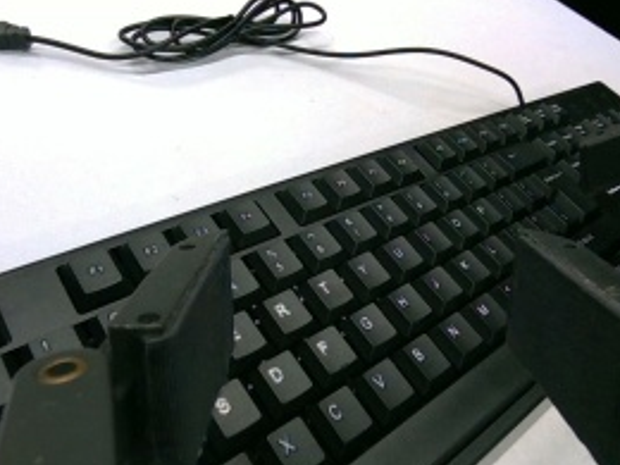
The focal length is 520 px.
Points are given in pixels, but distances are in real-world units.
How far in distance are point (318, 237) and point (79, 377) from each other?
0.139m

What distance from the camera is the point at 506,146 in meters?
0.286

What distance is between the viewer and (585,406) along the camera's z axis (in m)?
0.078

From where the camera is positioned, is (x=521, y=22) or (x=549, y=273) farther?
(x=521, y=22)

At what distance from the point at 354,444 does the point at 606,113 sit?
0.304 meters

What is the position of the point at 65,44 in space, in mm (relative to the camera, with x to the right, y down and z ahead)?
(-125, -96, 268)

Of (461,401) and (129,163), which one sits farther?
(129,163)

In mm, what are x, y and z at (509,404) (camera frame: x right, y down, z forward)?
(70, 60, 178)

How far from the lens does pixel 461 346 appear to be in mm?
184

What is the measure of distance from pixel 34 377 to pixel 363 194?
173 millimetres

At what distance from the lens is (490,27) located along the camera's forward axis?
43.9 cm

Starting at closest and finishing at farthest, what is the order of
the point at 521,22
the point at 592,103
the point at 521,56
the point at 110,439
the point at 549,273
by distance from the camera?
the point at 110,439 → the point at 549,273 → the point at 592,103 → the point at 521,56 → the point at 521,22

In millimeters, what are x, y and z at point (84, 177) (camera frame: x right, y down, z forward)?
(-95, -23, 222)

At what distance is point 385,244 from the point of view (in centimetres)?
20.6

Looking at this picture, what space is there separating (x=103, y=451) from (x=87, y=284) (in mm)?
119

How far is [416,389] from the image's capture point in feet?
0.572

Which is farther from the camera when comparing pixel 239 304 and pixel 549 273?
pixel 239 304

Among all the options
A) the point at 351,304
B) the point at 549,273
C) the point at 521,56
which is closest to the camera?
the point at 549,273

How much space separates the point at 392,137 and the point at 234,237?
5.48 inches

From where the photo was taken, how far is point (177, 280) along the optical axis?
8.4 centimetres

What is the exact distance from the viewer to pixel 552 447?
7.45 inches

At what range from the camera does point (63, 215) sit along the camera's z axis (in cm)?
20.6

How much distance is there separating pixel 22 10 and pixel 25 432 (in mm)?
302
